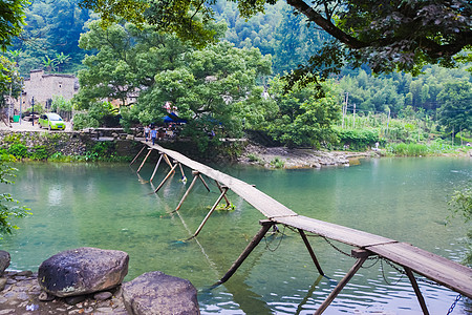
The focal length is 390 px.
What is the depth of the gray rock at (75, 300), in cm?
518.8
